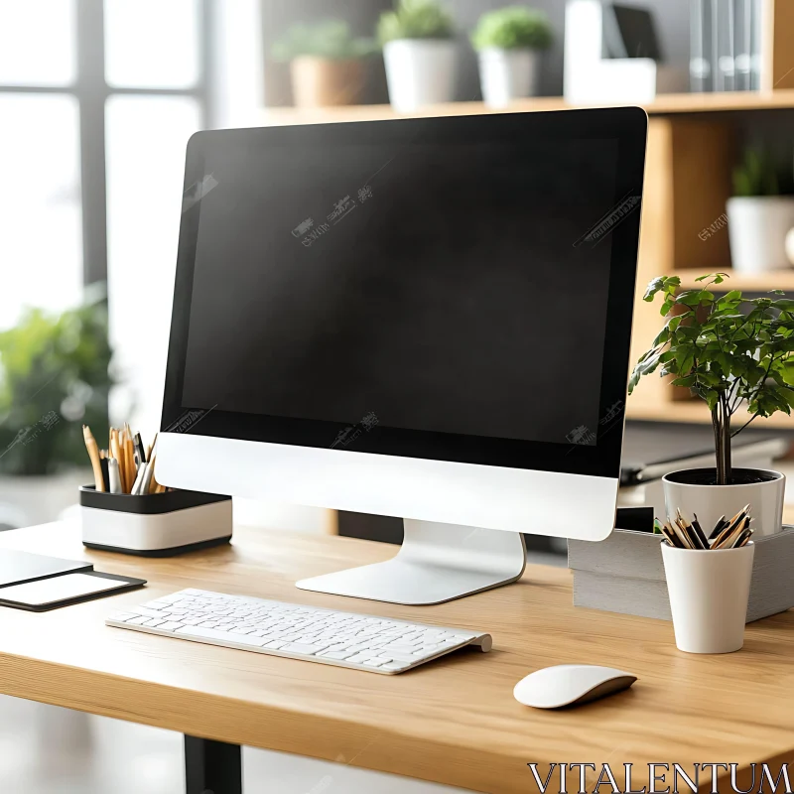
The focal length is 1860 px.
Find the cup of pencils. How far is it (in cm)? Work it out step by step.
Position in the image: (145, 504)
Edges: (85, 447), (226, 542)
Apparent size = √((226 - 85)² + (542 - 447)²) = 170 px
Actual size ≈ 16.4 cm
Depth = focal length × actual size / apparent size = 1860 × 16.4 / 170 = 179.4 cm
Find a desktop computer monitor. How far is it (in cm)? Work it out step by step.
Position in the image: (411, 330)
Edges: (165, 390), (633, 279)
Apparent size = √((633 - 165)² + (390 - 279)²) = 481 px
Actual size ≈ 41.0 cm
Depth = focal length × actual size / apparent size = 1860 × 41.0 / 481 = 158.5 cm
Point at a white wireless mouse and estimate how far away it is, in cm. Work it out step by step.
Position in the image: (570, 685)
Edges: (513, 692), (636, 677)
Apparent size = √((636 - 513)² + (692 - 677)²) = 124 px
Actual size ≈ 8.6 cm
Depth = focal length × actual size / apparent size = 1860 × 8.6 / 124 = 129.0 cm
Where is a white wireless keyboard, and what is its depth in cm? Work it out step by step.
Position in the image: (296, 630)
Edges: (111, 615), (489, 648)
Apparent size = √((489 - 111)² + (648 - 615)²) = 379 px
Actual size ≈ 29.4 cm
Depth = focal length × actual size / apparent size = 1860 × 29.4 / 379 = 144.3 cm
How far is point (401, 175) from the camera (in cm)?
159.6
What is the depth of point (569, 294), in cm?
149.3
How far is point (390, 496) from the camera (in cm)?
156.9
